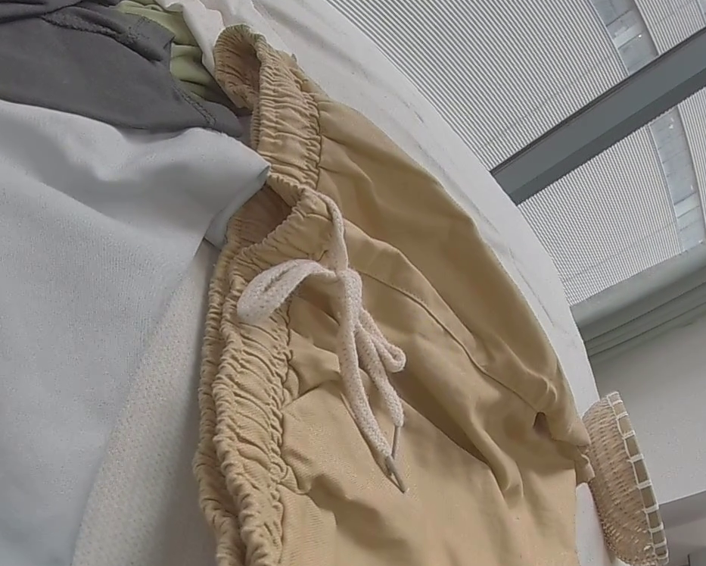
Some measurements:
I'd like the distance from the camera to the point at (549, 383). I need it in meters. roughly 0.247 m
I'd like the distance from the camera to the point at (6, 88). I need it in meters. roughly 0.086 m
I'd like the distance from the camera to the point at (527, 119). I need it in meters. roughly 1.373 m
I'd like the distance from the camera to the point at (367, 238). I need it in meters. roughly 0.179 m
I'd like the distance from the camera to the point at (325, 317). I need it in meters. roughly 0.159 m
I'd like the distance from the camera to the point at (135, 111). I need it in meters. roughly 0.125 m
